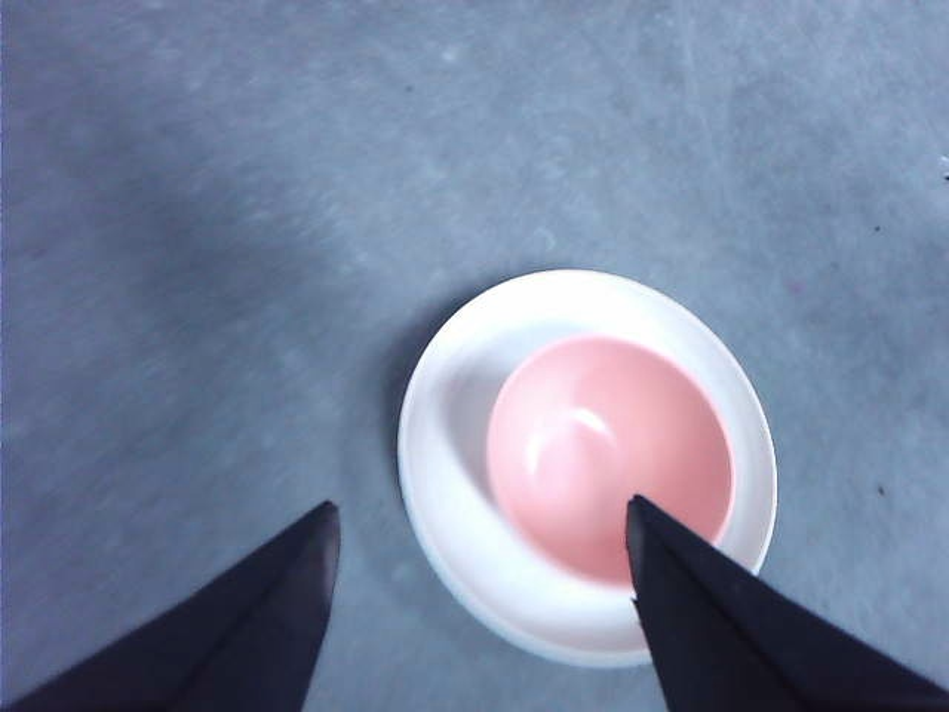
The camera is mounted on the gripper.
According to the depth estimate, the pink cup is 37.0 cm from the camera.
